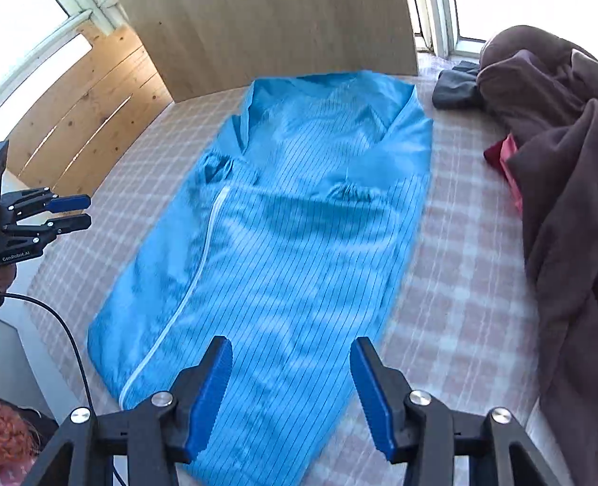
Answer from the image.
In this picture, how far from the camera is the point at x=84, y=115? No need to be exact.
Approximately 47 centimetres.
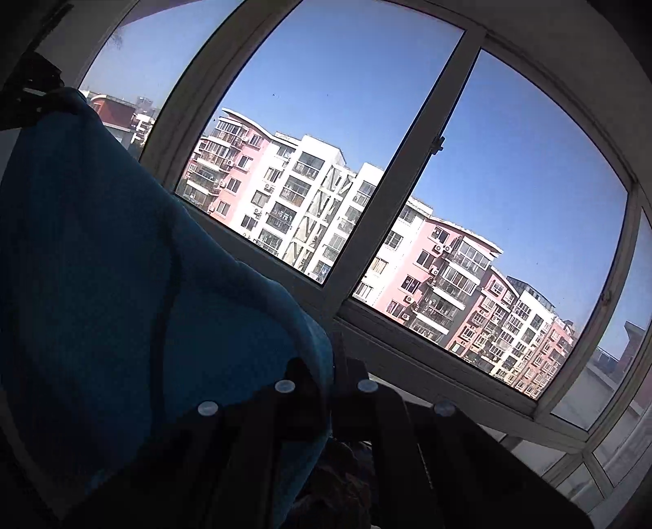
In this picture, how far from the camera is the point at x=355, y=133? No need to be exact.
Approximately 55 centimetres.
